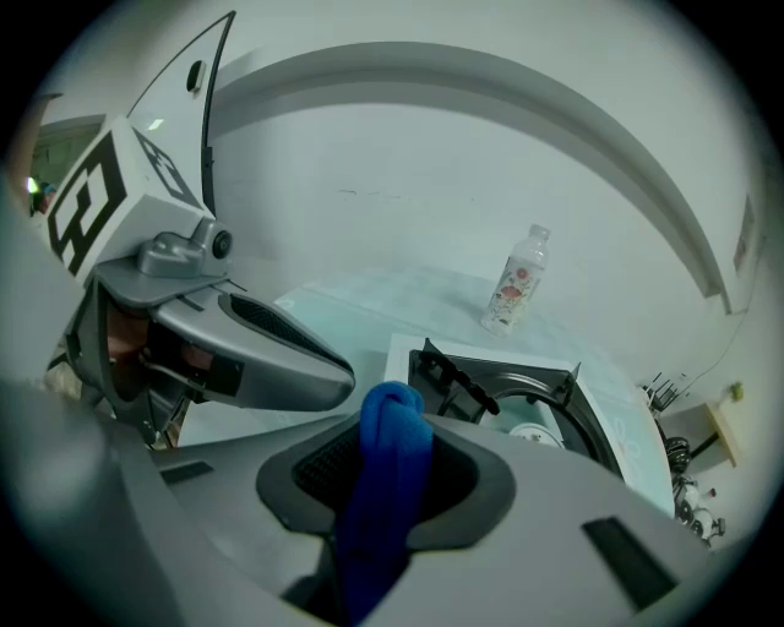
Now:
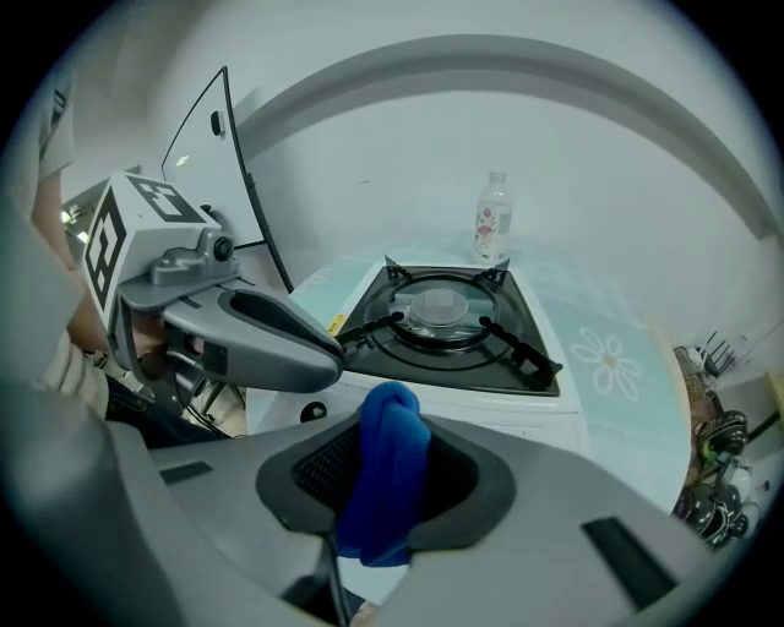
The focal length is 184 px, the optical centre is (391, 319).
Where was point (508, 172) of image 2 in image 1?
[513, 219]
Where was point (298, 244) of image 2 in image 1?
[252, 249]
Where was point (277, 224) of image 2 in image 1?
[230, 220]
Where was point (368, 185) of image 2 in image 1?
[354, 197]
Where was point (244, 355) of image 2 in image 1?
on the gripper
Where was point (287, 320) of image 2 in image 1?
moved
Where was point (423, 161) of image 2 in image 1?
[426, 185]
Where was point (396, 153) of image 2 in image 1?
[397, 168]
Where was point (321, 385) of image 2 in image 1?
on the gripper
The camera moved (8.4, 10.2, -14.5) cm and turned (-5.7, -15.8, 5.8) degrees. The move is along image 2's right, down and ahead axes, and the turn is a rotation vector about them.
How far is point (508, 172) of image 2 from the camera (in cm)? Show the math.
Match in image 1: (513, 219)
Lens distortion: too large to triangulate
Depth ≈ 52.0 cm
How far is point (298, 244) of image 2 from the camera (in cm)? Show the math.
Match in image 1: (252, 249)
Lens distortion: too large to triangulate
Depth ≈ 107.5 cm
